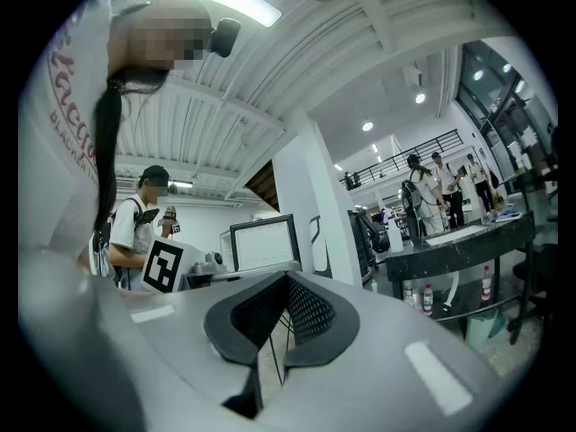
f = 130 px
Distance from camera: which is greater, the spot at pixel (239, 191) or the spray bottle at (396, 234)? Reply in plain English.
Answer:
As for the spot at pixel (239, 191) and the spray bottle at (396, 234), the farther away is the spot at pixel (239, 191).
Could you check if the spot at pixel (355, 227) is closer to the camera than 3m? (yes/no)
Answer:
Yes.
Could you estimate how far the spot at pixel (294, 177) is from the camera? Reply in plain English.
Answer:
The spot at pixel (294, 177) lies at roughly 1.78m from the camera.
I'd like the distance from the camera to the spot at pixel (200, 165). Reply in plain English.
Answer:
From the viewpoint of this photo, the spot at pixel (200, 165) is 2.06m away.
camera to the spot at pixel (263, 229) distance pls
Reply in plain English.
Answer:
Looking through the camera, the spot at pixel (263, 229) is about 0.67m away.
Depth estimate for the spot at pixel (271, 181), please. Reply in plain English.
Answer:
The distance between the lens and the spot at pixel (271, 181) is 2.81m.
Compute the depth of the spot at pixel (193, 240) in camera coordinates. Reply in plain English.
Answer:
The range from the camera to the spot at pixel (193, 240) is 2.89m.
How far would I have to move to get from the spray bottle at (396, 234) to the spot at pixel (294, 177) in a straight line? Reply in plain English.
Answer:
Measured point to point, the spray bottle at (396, 234) and the spot at pixel (294, 177) are 1.45m apart.
